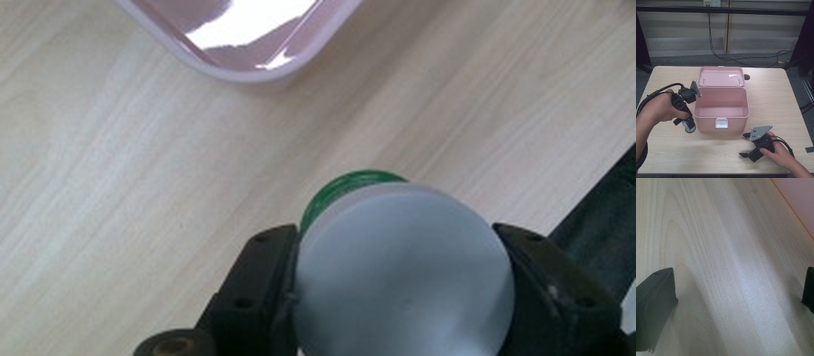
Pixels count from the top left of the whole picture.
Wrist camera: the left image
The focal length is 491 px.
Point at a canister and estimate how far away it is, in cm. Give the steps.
Position in the image: (400, 305)
Endpoints: (295, 279), (512, 300)
Size in the image = √((512 - 295)² + (300 - 279)²) = 218 px
Physical size ≈ 3.9 cm
Depth = focal length · physical size / size in the image = 491 · 3.9 / 218 = 8.8 cm
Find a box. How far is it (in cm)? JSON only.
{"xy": [240, 18], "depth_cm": 23.7}
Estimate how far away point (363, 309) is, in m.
0.084
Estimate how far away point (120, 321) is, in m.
0.260
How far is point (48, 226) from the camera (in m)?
0.244
